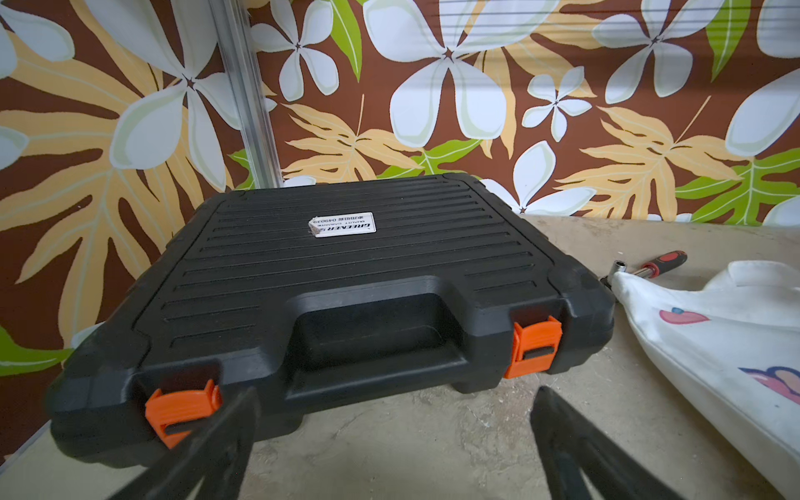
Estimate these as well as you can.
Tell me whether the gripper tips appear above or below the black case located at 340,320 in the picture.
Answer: below
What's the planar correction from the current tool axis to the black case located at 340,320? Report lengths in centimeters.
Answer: 4.1 centimeters left, then 4.9 centimeters down
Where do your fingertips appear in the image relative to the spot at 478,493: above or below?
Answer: above
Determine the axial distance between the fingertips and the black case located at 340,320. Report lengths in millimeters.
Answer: ~97 millimeters
